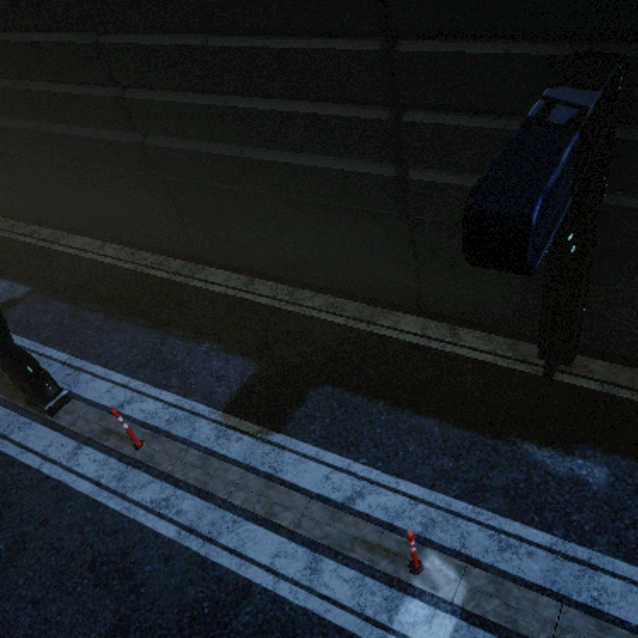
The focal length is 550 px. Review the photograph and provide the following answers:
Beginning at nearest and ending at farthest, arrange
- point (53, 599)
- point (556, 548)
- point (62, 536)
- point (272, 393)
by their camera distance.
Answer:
point (556, 548) → point (53, 599) → point (62, 536) → point (272, 393)

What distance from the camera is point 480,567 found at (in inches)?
269

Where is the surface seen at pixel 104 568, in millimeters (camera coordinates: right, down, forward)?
(-3023, 3622, 8103)

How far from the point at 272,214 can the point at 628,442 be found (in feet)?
25.8

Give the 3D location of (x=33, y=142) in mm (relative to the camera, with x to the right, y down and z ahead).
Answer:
(-6608, -4107, 14234)

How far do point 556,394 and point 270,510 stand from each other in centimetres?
498

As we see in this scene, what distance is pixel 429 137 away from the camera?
817 cm

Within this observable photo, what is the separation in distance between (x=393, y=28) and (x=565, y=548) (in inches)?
289

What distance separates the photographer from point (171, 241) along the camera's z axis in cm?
1419

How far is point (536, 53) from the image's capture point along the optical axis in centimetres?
664

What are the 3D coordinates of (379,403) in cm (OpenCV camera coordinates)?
(109, 148, 932)

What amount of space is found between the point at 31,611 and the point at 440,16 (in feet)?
31.6

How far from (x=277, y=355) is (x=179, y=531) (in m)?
3.73

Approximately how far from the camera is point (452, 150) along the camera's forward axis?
808 cm

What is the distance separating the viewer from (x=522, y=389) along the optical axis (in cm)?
886

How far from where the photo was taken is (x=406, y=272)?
1044 cm

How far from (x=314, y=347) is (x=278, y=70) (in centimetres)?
481

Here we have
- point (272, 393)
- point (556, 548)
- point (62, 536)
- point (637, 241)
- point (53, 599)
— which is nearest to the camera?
point (556, 548)

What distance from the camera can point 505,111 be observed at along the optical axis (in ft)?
24.1

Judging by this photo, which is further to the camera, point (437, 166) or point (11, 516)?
point (11, 516)

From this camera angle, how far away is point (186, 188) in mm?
12504

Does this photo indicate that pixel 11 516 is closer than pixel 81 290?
Yes

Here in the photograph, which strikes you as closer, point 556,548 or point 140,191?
point 556,548
